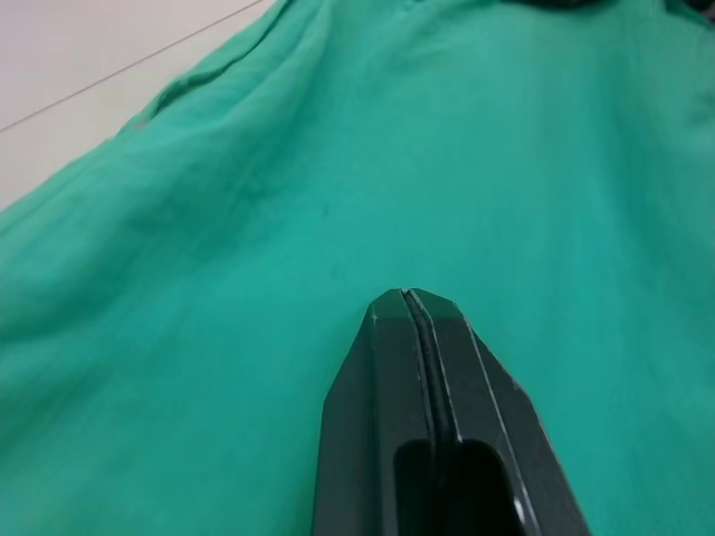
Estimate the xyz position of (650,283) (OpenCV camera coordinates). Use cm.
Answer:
(7.6, 0.4, 11.1)

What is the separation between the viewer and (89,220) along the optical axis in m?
0.085

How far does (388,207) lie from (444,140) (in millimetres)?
32

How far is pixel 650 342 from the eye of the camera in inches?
4.04

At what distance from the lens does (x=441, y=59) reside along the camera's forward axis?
5.91 inches

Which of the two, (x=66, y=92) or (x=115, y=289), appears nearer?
(x=115, y=289)

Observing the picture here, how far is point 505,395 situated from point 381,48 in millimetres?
126

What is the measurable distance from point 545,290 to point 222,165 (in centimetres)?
8.4

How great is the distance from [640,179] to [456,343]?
0.100 meters

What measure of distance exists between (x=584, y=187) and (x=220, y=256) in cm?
10.5

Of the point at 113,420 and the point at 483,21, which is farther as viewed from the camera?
the point at 483,21

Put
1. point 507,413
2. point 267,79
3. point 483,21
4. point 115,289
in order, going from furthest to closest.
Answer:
point 483,21
point 267,79
point 115,289
point 507,413

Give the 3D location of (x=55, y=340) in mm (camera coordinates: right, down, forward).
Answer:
(-55, 13, 78)

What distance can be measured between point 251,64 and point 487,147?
0.074 metres

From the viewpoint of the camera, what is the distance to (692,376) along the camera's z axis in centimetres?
9.6

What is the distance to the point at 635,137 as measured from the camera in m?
0.139

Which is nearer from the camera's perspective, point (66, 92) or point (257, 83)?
point (257, 83)

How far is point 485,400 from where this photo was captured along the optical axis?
0.201 feet

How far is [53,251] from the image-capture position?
0.081 meters

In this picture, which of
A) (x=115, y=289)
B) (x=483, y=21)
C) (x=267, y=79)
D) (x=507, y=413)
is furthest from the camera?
(x=483, y=21)

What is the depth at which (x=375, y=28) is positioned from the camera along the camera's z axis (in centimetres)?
15.1

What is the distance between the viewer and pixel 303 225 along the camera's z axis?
109 mm

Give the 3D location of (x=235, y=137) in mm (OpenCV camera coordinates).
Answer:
(-30, -32, 106)
